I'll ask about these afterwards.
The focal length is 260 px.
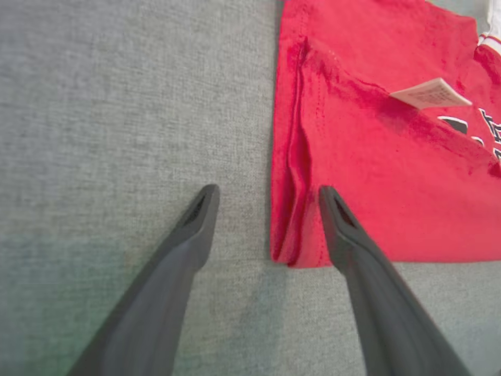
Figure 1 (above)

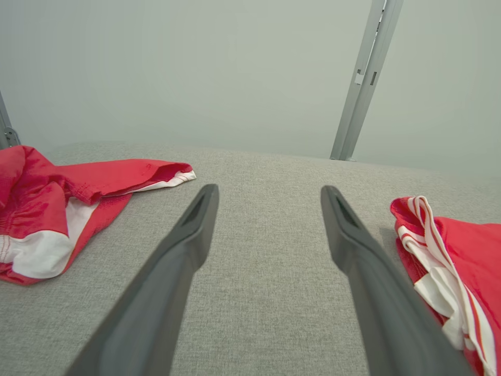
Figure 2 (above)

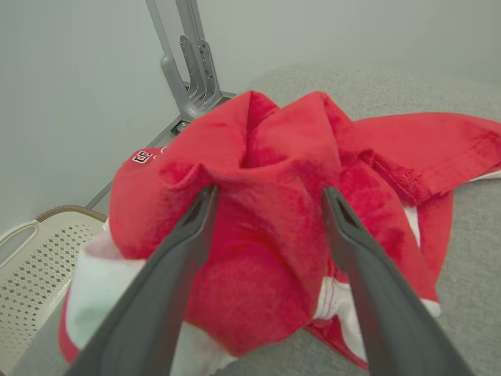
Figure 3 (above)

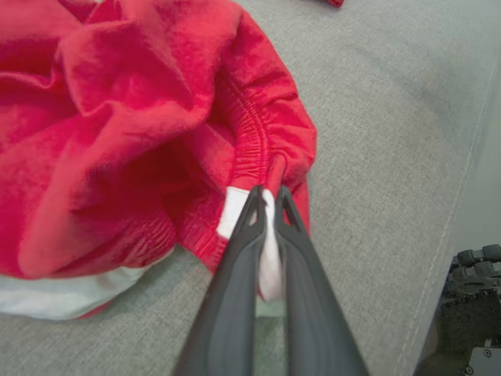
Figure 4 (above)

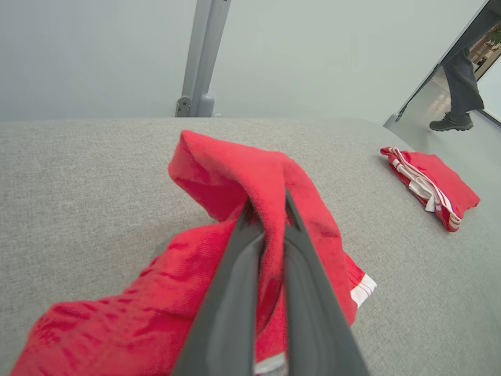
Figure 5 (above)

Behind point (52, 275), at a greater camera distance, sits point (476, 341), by 10.1 cm.
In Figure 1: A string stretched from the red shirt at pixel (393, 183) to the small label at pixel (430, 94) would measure 5.5 cm.
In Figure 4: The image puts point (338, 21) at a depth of 25.3 cm.
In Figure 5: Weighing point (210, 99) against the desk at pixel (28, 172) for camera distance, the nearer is the desk at pixel (28, 172).
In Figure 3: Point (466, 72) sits 47.8 cm from the camera.
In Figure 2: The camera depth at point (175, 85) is 67.9 cm.
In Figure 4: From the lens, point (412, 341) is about 12.6 cm away.
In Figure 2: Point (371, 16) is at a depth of 58.8 cm.
